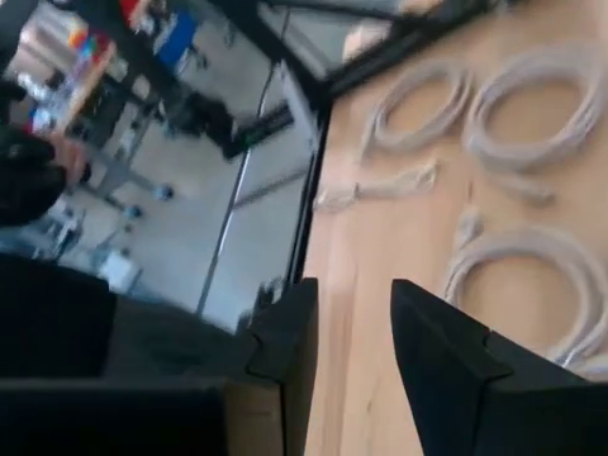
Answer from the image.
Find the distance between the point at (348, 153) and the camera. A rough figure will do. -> 60 cm
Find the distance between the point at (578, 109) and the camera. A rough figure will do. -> 37 cm
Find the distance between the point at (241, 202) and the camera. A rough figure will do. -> 274 cm
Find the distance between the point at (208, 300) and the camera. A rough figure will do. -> 237 cm
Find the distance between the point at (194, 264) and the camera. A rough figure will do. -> 273 cm
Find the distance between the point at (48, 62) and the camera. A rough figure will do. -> 417 cm
